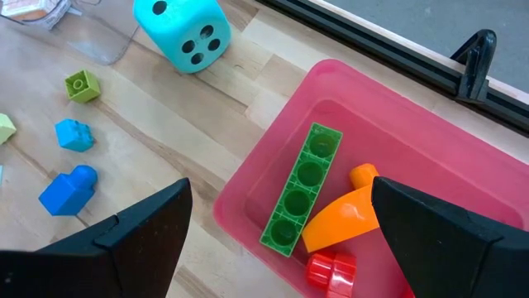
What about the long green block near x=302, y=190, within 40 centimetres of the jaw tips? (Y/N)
Y
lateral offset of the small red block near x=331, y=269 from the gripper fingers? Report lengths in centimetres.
right: 4.4
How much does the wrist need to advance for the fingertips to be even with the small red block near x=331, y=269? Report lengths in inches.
2.9
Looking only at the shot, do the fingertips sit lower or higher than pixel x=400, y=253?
higher
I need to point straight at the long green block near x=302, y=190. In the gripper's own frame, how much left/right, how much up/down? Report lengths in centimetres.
right: 2.6; down: 7.2
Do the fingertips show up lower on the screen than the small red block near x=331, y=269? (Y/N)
N
